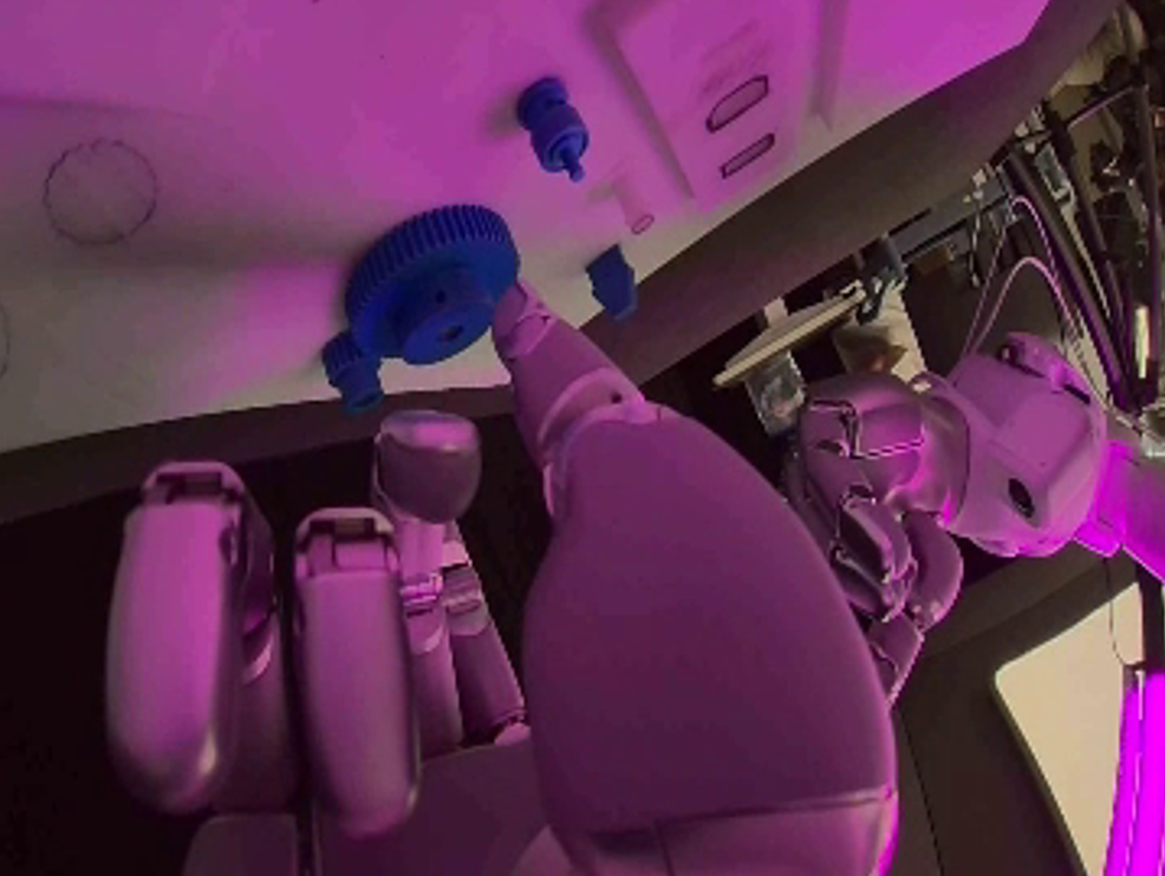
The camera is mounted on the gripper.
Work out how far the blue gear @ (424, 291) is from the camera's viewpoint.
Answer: Depth: 0.127 meters.
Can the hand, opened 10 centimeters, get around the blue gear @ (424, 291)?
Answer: yes
